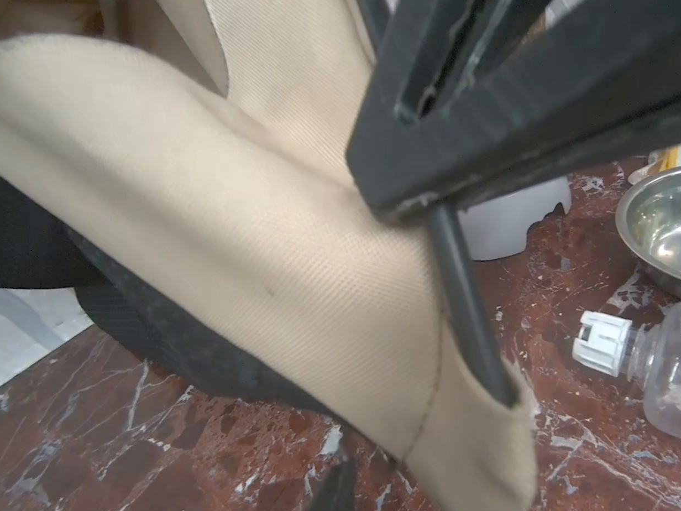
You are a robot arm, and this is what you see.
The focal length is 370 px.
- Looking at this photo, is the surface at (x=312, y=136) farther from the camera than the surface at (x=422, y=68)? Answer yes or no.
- yes
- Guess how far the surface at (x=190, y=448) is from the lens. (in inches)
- approx. 12.6 inches
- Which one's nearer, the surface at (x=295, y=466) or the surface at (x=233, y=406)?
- the surface at (x=295, y=466)
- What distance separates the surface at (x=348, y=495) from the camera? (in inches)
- approx. 3.3 inches
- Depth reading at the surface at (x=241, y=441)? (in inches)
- approx. 12.0 inches
